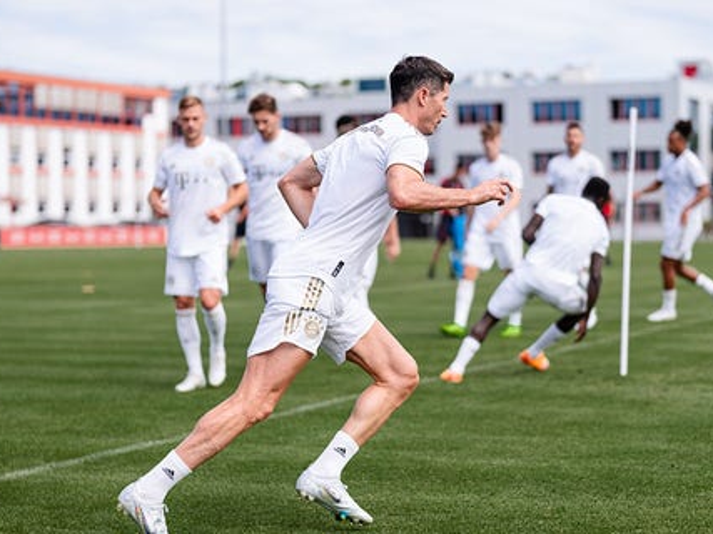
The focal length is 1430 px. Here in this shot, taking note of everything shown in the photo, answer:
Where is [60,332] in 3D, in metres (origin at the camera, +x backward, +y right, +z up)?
(-16.74, -3.44, -0.77)

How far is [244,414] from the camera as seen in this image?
599 centimetres

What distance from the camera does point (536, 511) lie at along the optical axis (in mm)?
6496

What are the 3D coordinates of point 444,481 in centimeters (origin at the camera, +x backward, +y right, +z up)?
(-727, 45, -110)

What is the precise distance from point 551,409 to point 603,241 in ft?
6.76

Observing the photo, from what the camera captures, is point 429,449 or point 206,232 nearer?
point 429,449

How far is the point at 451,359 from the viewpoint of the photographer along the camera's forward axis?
523 inches

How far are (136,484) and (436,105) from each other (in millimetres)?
2034

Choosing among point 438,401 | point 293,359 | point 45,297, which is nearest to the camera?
point 293,359

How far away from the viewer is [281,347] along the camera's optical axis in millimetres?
6009

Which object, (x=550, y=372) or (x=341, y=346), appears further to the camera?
(x=550, y=372)

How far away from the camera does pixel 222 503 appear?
6.83 metres

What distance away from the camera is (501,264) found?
16.6 meters

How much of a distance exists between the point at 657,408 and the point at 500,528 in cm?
399

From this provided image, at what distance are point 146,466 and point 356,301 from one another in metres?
2.04

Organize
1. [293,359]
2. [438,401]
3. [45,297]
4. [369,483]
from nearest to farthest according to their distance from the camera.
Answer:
[293,359] → [369,483] → [438,401] → [45,297]

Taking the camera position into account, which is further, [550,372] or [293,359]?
[550,372]

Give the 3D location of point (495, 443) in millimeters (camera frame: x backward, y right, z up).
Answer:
(-8470, 825, -1049)

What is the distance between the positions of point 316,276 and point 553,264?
19.2 ft

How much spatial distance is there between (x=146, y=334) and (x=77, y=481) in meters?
9.10

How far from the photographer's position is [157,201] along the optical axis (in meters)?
11.7

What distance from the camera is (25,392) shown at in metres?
11.1

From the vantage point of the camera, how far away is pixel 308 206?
6.64 metres
